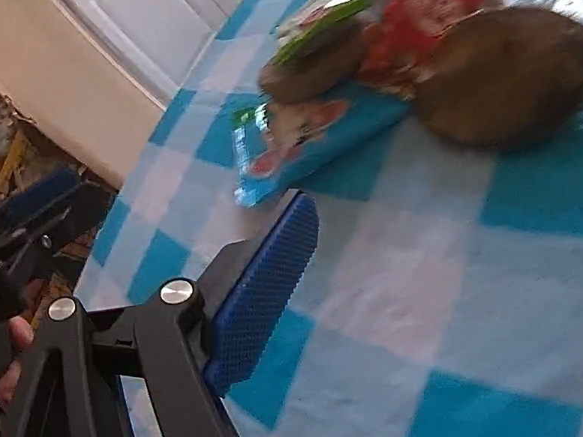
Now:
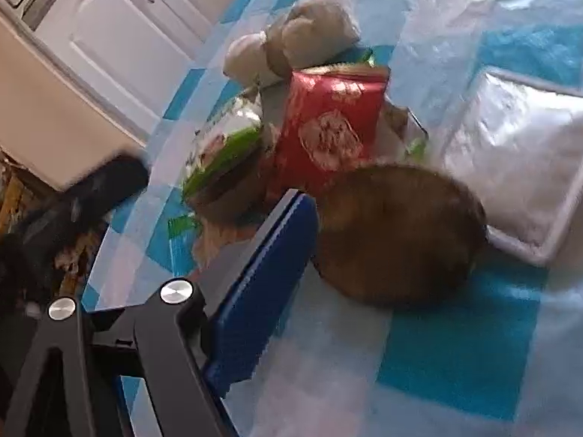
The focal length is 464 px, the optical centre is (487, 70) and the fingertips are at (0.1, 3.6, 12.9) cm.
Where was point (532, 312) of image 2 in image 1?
out of view
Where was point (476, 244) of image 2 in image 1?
out of view
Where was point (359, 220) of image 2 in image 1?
[476, 61]
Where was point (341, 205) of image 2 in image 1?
[455, 51]
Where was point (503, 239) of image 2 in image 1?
out of view
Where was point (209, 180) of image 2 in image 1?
[301, 53]
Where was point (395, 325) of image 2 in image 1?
[501, 165]
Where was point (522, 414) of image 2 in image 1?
out of view
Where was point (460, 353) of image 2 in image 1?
[567, 182]
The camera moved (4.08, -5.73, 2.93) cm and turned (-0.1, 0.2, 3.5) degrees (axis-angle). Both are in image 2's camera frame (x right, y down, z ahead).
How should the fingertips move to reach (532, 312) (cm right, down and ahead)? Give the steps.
Match in image 1: out of view, so can't triangulate
Depth: about 13.8 cm
Right of the camera: about 1.5 cm
Down from the camera: about 8.0 cm
Offset = (right, down, depth) - fingertips = (1.5, 8.0, 13.8) - (0.1, 3.6, 12.9) = (1.4, 4.4, 0.9) cm
Between the fingers? no
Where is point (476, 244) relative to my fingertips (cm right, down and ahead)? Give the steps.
Match in image 1: out of view, so can't triangulate
Depth: about 13.6 cm
Right of the camera: about -0.4 cm
Down from the camera: about 5.4 cm
Offset = (right, down, depth) - fingertips = (-0.4, 5.4, 13.6) - (0.1, 3.6, 12.9) = (-0.5, 1.8, 0.7) cm
Between the fingers? no
